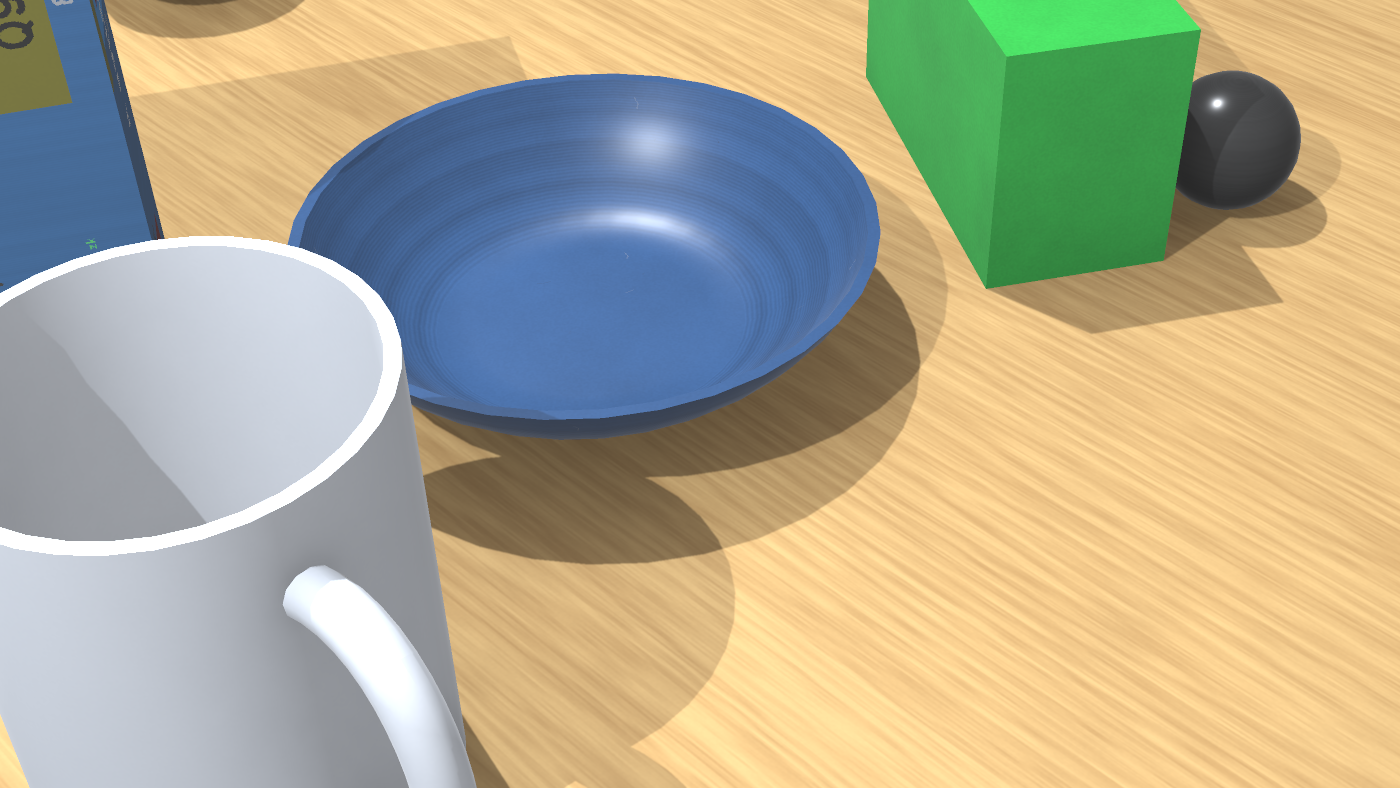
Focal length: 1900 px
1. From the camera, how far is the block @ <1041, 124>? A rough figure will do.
46 cm.
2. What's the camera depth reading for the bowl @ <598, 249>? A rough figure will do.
51 cm.
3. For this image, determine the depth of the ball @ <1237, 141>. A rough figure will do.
49 cm.
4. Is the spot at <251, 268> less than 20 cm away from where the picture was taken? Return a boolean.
False
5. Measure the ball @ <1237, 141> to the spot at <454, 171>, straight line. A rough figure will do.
21 cm.
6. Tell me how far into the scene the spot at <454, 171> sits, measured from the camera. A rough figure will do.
51 cm.
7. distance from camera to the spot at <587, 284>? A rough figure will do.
49 cm.
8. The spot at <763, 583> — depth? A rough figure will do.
42 cm.
